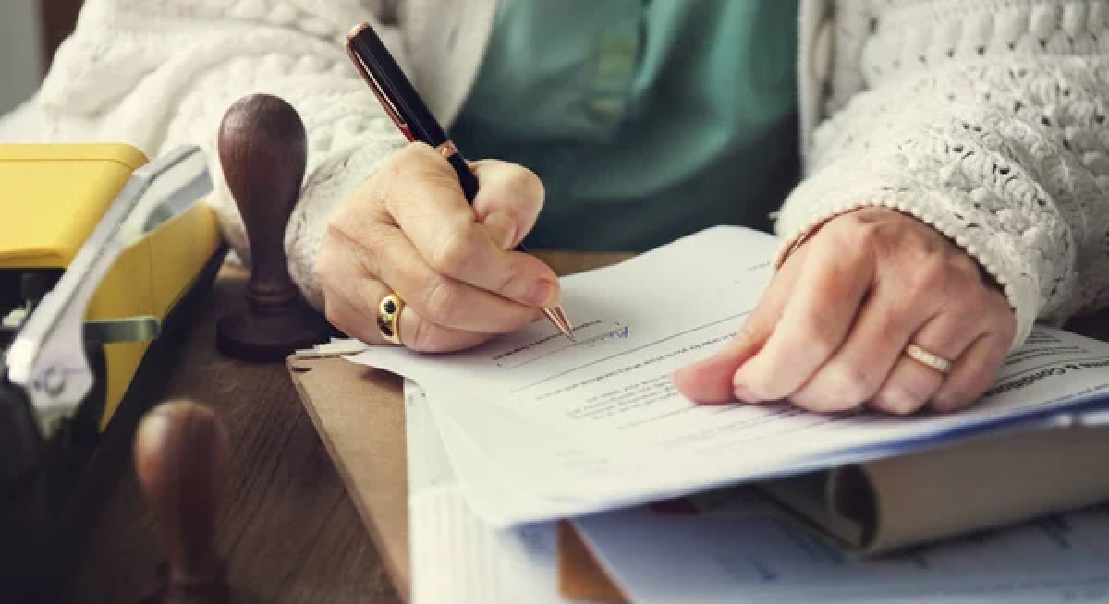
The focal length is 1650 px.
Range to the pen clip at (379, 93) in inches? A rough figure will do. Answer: Its depth is about 22 inches.
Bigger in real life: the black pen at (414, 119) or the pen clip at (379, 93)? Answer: The bigger one is the black pen.
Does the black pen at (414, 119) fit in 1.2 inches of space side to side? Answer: yes
